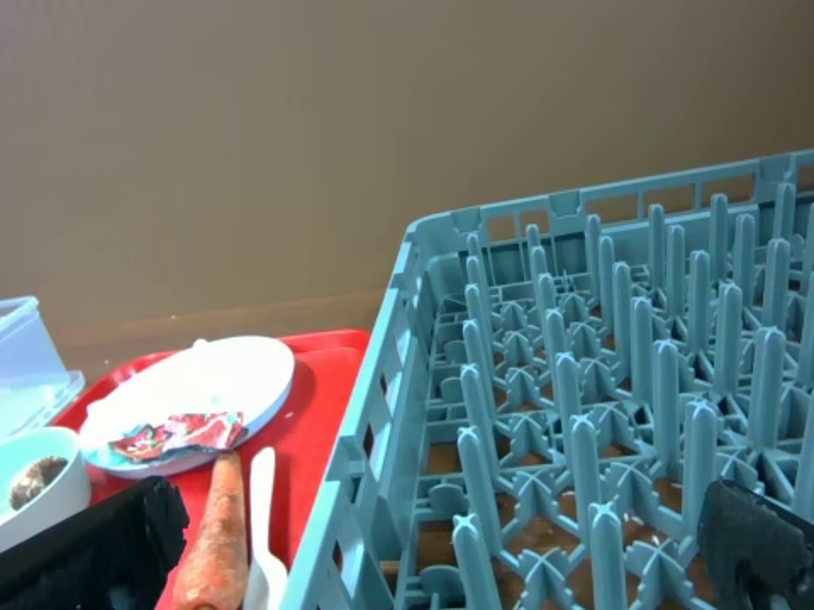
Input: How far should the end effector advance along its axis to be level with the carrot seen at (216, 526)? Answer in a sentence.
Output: The carrot seen at (216, 526) lies ahead of the gripper tips, along the gripper axis, by 16.3cm.
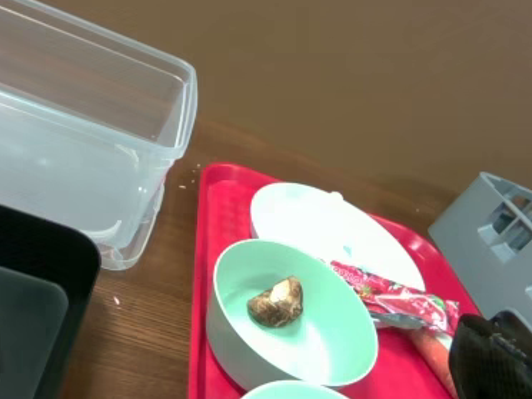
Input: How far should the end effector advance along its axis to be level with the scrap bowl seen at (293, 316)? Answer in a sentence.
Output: The scrap bowl seen at (293, 316) lies ahead of the gripper tips, along the gripper axis, by 18.5cm.
